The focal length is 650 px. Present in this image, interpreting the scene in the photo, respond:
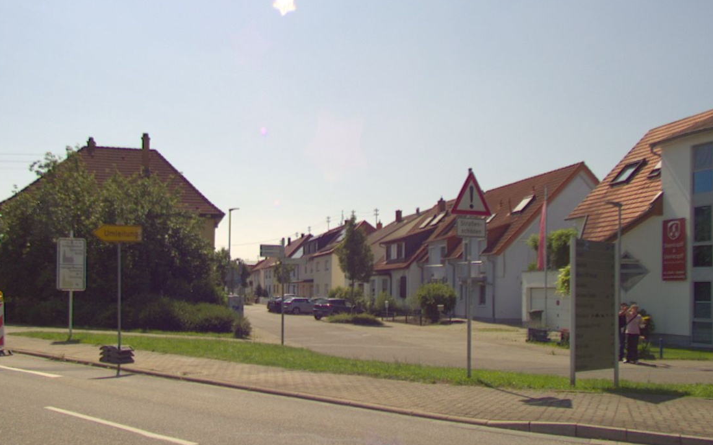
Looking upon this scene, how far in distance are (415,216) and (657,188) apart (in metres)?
35.9

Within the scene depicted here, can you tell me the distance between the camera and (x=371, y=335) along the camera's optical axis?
31.8 meters

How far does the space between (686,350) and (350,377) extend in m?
19.0

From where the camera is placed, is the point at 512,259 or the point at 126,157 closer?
the point at 512,259

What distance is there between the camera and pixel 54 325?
26512 millimetres

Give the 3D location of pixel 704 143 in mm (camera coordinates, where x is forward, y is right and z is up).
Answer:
(26561, 13047, 2830)

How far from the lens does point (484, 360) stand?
69.0 feet

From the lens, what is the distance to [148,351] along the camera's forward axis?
51.5 ft

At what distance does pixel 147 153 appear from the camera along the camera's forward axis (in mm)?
44023

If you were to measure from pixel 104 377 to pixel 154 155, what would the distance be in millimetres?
36847

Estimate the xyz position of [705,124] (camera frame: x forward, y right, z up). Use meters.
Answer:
(27.80, 13.68, 3.69)

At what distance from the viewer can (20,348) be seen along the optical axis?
17.1 m

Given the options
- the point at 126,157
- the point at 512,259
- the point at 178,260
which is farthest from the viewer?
the point at 126,157

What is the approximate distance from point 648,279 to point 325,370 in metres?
25.9

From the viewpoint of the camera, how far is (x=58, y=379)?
10817 mm

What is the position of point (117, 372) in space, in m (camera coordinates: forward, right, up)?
(12.54, -4.86, -2.94)

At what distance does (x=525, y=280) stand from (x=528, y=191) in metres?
10.4

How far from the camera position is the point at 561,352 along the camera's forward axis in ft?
82.9

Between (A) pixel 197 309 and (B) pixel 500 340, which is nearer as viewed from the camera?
(A) pixel 197 309

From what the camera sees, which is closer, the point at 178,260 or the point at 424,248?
the point at 178,260

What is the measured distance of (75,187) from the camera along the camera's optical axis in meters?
32.4

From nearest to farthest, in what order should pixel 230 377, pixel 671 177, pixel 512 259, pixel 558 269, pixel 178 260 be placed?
pixel 230 377 < pixel 671 177 < pixel 178 260 < pixel 558 269 < pixel 512 259

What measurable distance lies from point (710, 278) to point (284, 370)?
779 inches
